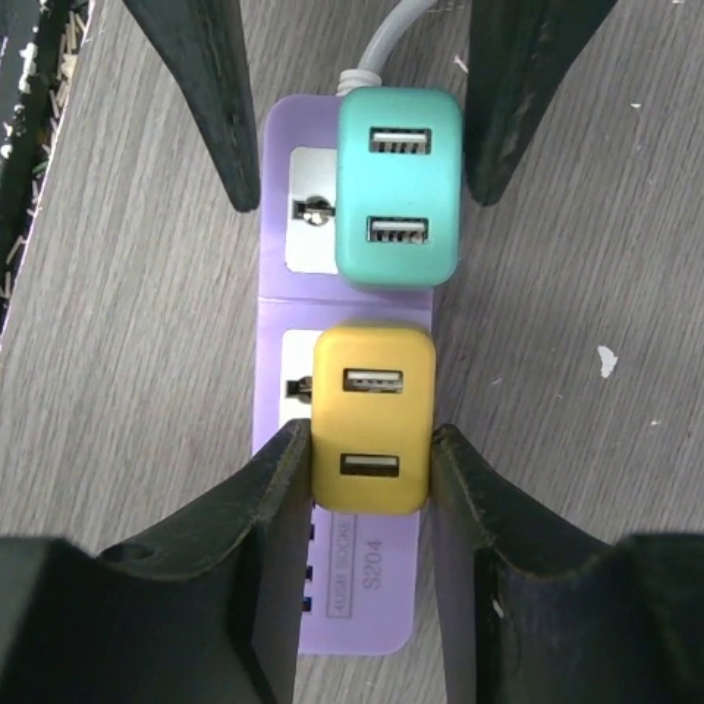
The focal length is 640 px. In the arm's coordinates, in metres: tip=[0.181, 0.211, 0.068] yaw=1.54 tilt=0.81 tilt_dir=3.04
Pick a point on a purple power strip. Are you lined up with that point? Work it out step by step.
Purple power strip: pixel (364, 546)
Where the gripper would land, going straight down: (368, 436)
Offset right in the picture ≈ 0.000 m
Offset up in the picture ≈ -0.036 m
Picture right, in the arm's axes = (cos(yaw), sin(yaw)) = (cos(1.54), sin(1.54)) = (0.031, 1.000)
Picture up, in the arm's axes = (-sin(yaw), cos(yaw)) = (-1.000, 0.031)
Move = offset right * picture right + offset up * picture up = 0.000 * (0.031, 1.000) + (-0.036) * (-1.000, 0.031) = (0.036, -0.001) m
Target = tip + move = (0.181, 0.211) + (0.036, -0.001) = (0.217, 0.210) m
Length of the move = sqrt(0.036^2 + (-0.001)^2) = 0.036 m
Lined up (within 0.02 m)? 0.036 >= 0.02, so no
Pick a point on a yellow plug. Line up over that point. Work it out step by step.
Yellow plug: pixel (373, 377)
Where the gripper would land, going straight down: (368, 436)
Offset right in the picture ≈ 0.001 m
Offset up in the picture ≈ 0.016 m
Picture right, in the arm's axes = (cos(yaw), sin(yaw)) = (cos(1.54), sin(1.54)) = (0.031, 1.000)
Picture up, in the arm's axes = (-sin(yaw), cos(yaw)) = (-1.000, 0.031)
Move = offset right * picture right + offset up * picture up = 0.001 * (0.031, 1.000) + 0.016 * (-1.000, 0.031) = (-0.016, 0.001) m
Target = tip + move = (0.181, 0.211) + (-0.016, 0.001) = (0.165, 0.212) m
Length of the move = sqrt((-0.016)^2 + 0.001^2) = 0.016 m
Lined up to begin with (within 0.02 m)? 0.016 < 0.02, so yes
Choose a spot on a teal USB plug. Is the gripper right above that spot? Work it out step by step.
Teal USB plug: pixel (399, 123)
Where the gripper would land, going straight down: (368, 436)
Offset right in the picture ≈ 0.005 m
Offset up in the picture ≈ 0.066 m
Picture right, in the arm's axes = (cos(yaw), sin(yaw)) = (cos(1.54), sin(1.54)) = (0.031, 1.000)
Picture up, in the arm's axes = (-sin(yaw), cos(yaw)) = (-1.000, 0.031)
Move = offset right * picture right + offset up * picture up = 0.005 * (0.031, 1.000) + 0.066 * (-1.000, 0.031) = (-0.066, 0.007) m
Target = tip + move = (0.181, 0.211) + (-0.066, 0.007) = (0.115, 0.218) m
Length of the move = sqrt((-0.066)^2 + 0.007^2) = 0.066 m
Lined up (within 0.02 m)? 0.066 >= 0.02, so no
